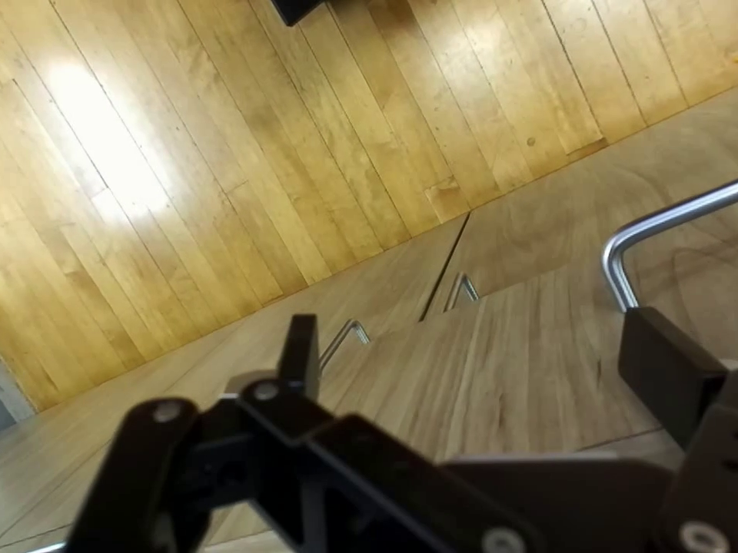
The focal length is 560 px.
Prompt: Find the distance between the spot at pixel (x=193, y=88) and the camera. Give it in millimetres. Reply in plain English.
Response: The z-distance from the camera to the spot at pixel (x=193, y=88) is 993 mm.

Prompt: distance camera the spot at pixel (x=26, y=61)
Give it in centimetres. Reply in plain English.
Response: The depth of the spot at pixel (x=26, y=61) is 105.8 cm.

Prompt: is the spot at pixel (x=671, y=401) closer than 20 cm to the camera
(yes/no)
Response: yes

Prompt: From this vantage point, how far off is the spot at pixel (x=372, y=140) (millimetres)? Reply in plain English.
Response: The estimated depth of the spot at pixel (x=372, y=140) from the camera is 942 mm.

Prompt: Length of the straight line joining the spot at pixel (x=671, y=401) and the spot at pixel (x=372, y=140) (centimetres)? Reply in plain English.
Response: Taking depth into account, the spot at pixel (x=671, y=401) and the spot at pixel (x=372, y=140) are 85.0 cm apart.

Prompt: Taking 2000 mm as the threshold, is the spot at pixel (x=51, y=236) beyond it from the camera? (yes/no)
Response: no

